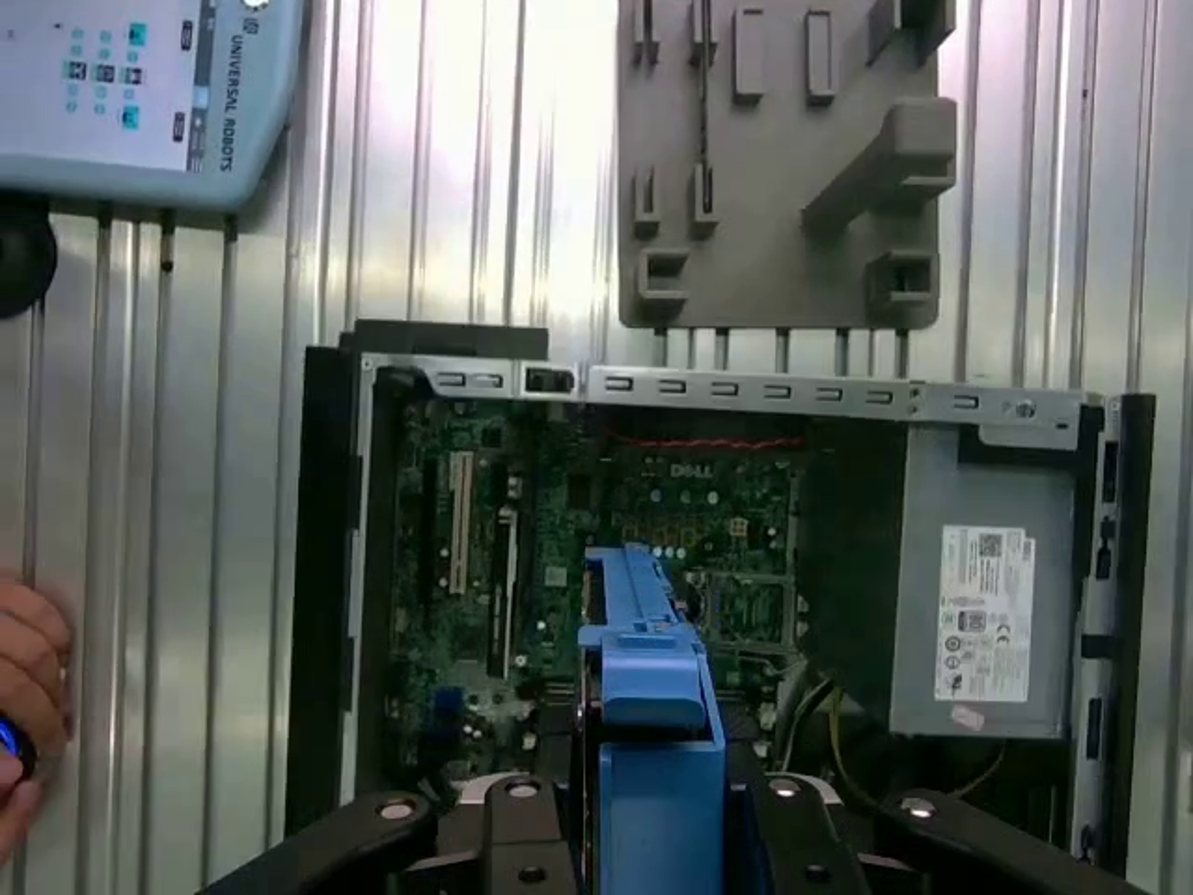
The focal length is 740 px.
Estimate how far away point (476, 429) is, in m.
0.46
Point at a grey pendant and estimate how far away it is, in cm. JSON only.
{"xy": [151, 84], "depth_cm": 44.1}
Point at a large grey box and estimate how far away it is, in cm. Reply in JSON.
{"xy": [979, 597], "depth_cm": 32.7}
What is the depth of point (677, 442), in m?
0.46
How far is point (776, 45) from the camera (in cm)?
47.3
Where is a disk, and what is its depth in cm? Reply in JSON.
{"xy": [653, 748], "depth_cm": 12.8}
